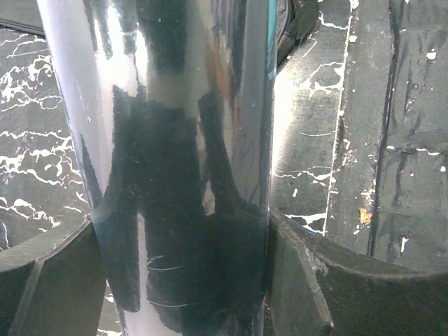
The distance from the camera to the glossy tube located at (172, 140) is 0.072 m.
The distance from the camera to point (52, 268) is 0.077 m.
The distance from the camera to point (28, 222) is 0.361 m.
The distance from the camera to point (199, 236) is 0.084 m.
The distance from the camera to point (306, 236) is 0.100 m.
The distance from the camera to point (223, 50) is 0.068 m.
